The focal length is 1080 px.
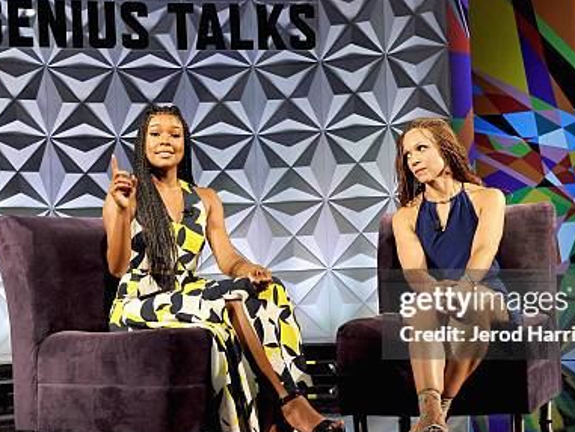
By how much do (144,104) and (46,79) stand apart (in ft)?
2.14

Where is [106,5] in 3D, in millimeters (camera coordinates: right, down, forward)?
(-1190, -1383, 7082)

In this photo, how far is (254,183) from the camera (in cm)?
728

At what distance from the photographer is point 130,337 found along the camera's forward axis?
3653 millimetres

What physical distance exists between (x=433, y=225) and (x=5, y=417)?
2928 mm

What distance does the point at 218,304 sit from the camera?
388 cm

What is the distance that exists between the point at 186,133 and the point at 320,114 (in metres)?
3.11

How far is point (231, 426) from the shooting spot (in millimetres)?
3685

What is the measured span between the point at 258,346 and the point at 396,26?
3937mm

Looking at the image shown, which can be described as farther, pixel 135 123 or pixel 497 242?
pixel 135 123

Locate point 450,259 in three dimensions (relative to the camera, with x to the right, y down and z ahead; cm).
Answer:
(59, 16, 390)

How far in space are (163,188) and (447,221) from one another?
1.12 m

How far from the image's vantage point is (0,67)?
22.6 feet

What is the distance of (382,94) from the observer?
7250mm

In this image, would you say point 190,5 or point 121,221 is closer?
point 121,221

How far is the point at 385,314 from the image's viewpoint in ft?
13.3

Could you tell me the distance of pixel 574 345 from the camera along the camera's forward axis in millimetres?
7431

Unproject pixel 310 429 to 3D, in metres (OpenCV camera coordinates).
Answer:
(0.08, 0.73, 3.67)

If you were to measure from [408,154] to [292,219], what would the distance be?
3.34 meters

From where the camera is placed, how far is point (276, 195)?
729cm

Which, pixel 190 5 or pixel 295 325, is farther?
pixel 190 5
